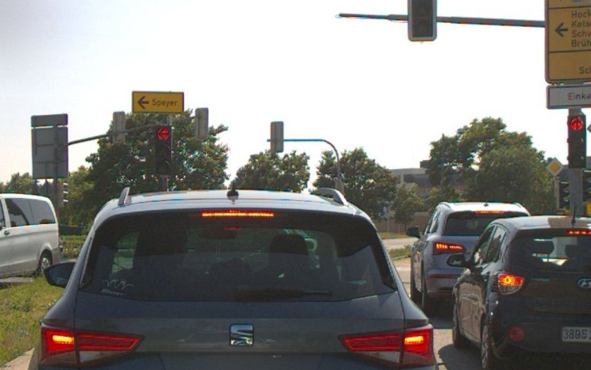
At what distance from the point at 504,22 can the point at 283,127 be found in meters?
26.6

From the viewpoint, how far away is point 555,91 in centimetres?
2569

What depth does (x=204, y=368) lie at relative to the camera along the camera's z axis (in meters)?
4.41

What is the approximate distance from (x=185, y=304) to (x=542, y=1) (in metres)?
22.5

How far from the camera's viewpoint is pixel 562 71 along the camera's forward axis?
25.6 metres

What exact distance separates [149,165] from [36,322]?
53.7 meters

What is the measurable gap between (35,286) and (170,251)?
15.2 meters

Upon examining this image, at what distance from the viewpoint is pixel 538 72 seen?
2587 centimetres

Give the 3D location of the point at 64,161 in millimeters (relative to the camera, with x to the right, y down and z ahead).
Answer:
(-10636, -1054, 51804)

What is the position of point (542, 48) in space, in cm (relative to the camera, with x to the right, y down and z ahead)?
(542, -287, 2575)

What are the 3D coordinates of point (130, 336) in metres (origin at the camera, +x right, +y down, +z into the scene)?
(-0.63, 0.55, 4.27)

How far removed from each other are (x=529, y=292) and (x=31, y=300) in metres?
7.80

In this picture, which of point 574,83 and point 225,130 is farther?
point 225,130

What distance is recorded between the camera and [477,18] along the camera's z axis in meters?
26.0

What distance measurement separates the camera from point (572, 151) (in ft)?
140

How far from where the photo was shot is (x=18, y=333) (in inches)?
486

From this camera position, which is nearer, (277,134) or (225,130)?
(277,134)

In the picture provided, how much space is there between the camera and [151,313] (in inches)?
170

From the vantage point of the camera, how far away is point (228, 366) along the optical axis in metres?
4.33

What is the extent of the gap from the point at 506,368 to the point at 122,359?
6.96m

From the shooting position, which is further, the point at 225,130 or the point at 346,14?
the point at 225,130

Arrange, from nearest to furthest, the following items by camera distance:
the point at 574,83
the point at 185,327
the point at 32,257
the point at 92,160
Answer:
the point at 185,327
the point at 32,257
the point at 574,83
the point at 92,160

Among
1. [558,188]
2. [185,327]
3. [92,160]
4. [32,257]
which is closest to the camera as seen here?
[185,327]
